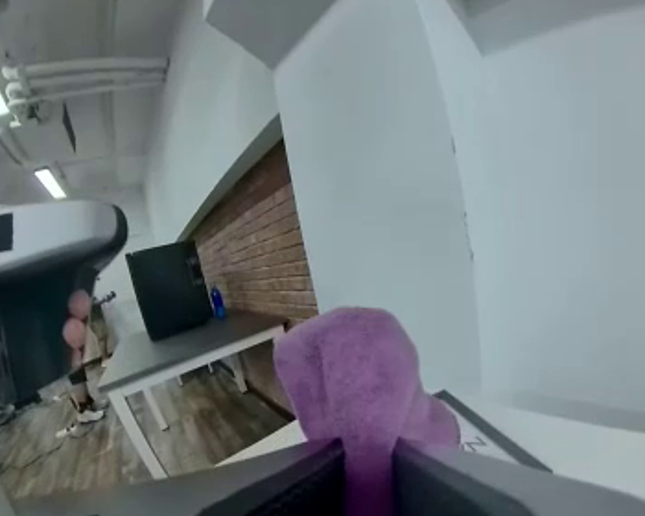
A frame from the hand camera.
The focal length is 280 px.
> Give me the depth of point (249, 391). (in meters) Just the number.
2.297
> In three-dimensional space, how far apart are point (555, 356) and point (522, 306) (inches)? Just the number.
5.7
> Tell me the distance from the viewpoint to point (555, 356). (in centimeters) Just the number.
25.8
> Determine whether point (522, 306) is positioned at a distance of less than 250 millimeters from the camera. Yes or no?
No
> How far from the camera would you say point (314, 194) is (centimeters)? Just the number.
59.4
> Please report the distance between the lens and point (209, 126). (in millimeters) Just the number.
1311
